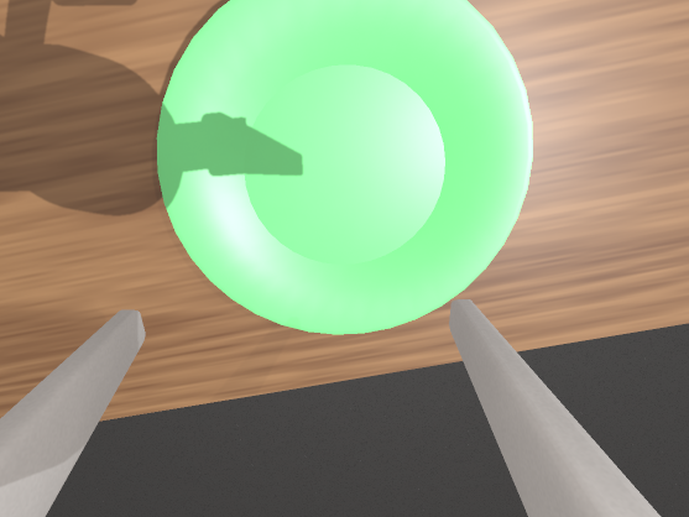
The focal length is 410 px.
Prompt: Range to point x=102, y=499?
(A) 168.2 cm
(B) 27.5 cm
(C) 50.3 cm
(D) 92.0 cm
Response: A

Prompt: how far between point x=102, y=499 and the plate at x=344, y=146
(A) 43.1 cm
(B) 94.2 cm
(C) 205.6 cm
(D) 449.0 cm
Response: C

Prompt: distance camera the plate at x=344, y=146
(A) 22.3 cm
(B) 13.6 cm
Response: A

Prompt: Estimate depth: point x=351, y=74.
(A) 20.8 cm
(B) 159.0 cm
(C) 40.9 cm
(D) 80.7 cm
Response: A

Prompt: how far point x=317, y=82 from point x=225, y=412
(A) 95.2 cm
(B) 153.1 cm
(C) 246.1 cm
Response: B

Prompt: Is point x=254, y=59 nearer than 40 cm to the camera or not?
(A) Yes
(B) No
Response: A

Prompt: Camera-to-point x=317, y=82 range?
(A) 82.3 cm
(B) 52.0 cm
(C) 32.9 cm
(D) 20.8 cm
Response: D

